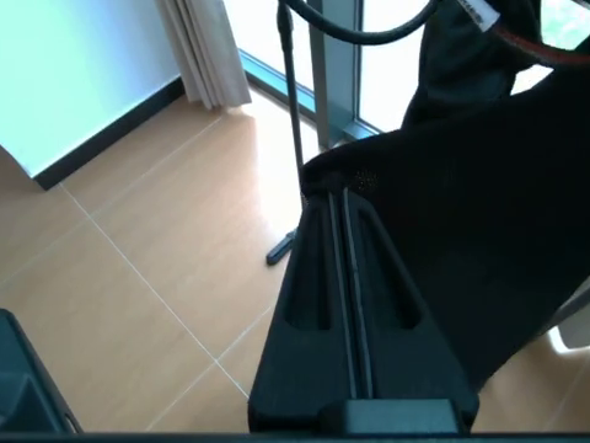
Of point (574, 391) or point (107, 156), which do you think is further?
point (107, 156)

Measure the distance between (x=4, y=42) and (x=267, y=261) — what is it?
1.115 meters

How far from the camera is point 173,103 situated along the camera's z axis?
1.800 m

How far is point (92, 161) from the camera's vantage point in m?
1.674

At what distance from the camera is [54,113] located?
5.060 ft

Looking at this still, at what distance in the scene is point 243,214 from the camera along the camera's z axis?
146.4cm

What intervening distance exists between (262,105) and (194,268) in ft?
2.582

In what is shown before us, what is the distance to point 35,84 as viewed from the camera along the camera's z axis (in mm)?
1436

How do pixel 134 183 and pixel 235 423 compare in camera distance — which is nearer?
pixel 235 423

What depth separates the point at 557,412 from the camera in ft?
3.353

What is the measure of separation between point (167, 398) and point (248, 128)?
3.457ft

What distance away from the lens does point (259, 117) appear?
5.589ft

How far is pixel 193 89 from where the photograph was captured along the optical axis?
1765 mm

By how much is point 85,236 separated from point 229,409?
0.839m

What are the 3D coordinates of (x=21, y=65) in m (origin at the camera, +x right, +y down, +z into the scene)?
(-0.939, -0.535, 1.372)

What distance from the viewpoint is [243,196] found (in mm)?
1506

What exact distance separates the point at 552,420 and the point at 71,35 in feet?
6.357

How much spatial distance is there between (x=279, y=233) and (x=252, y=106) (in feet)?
2.125

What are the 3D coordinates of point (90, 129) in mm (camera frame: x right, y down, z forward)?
(-858, -386, 1681)

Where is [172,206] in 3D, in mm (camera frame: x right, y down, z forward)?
(-461, -59, 1516)

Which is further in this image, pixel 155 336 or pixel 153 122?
pixel 153 122
